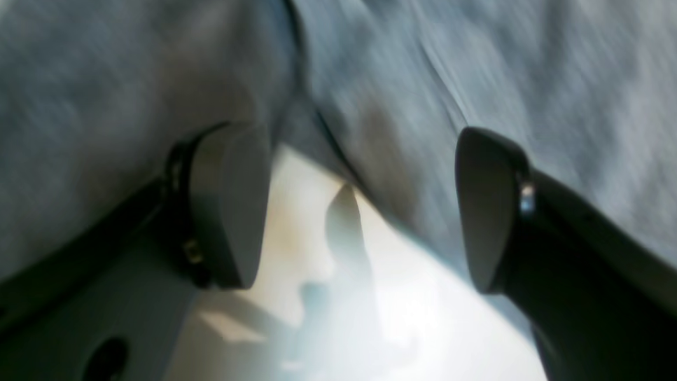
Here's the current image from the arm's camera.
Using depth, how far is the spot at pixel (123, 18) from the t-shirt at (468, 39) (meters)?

0.171

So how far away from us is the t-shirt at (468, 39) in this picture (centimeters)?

19.7

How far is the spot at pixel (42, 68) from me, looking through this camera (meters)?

0.186

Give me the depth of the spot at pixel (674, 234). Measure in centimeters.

20.2

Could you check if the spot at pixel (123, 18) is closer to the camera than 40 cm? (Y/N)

Y.

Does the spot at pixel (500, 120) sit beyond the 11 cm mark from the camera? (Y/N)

Y.

